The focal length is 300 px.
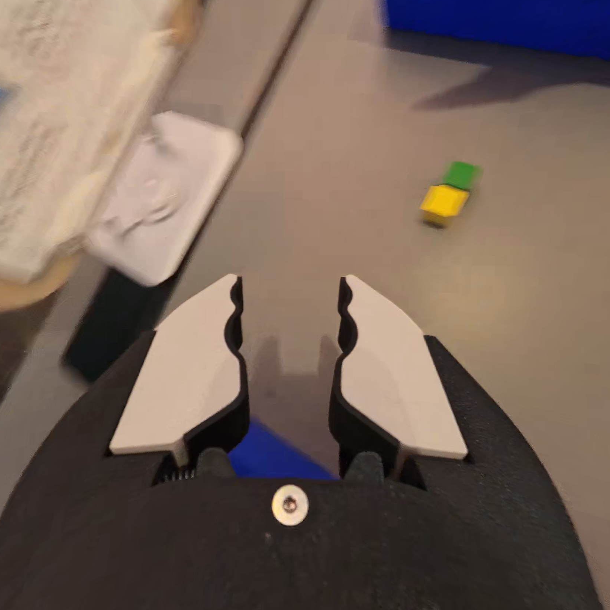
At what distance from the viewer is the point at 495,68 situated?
30.7 centimetres

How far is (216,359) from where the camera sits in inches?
3.24

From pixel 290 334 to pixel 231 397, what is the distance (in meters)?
0.252

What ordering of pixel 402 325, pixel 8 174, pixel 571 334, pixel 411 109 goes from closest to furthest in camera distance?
pixel 402 325 < pixel 8 174 < pixel 571 334 < pixel 411 109

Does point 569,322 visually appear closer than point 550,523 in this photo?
No

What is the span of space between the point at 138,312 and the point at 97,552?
38.7 centimetres

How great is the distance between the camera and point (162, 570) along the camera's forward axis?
0.043m

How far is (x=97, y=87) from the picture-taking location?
22.4 cm

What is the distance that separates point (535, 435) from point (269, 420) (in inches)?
9.25

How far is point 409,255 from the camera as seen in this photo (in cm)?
30.3

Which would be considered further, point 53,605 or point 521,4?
point 521,4

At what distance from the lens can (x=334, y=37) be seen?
14.24 inches

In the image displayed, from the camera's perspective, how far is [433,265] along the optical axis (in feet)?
0.972

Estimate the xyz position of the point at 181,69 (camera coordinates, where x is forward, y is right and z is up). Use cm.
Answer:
(42.2, -18.3, 34.8)

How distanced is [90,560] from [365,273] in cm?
29.4

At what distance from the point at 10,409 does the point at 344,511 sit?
0.576 metres

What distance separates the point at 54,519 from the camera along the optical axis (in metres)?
0.050

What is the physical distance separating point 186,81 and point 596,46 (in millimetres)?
466

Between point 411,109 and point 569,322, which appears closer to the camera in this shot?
point 569,322

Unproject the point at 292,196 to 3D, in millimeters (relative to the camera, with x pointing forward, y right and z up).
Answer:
(347, -15, 129)

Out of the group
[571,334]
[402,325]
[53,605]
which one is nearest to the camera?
[53,605]

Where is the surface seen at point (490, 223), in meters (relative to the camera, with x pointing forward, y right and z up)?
(0.288, 0.176, 0.078)

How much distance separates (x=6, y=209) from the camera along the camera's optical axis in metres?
0.211
